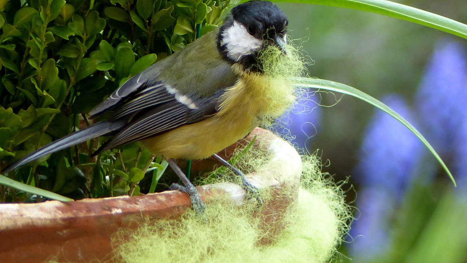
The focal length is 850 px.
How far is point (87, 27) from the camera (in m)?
0.318
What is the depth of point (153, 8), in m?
0.325
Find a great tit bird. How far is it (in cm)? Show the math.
Location: (190, 95)
Edges: (3, 171), (284, 34)
Apparent span = √((284 − 3)² + (171 − 34)²) = 313 px
Physical span ≈ 12.7 cm
Depth = focal length × physical span ÷ apparent span = 850 × 12.7 ÷ 313 = 34.5 cm
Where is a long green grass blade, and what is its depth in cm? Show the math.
Location: (369, 100)
Edges: (294, 78), (455, 180)
Apparent span = √((455 − 294)² + (180 − 78)²) = 191 px
Physical span ≈ 8.0 cm
Depth = focal length × physical span ÷ apparent span = 850 × 8.0 ÷ 191 = 35.6 cm
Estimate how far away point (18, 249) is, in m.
0.272
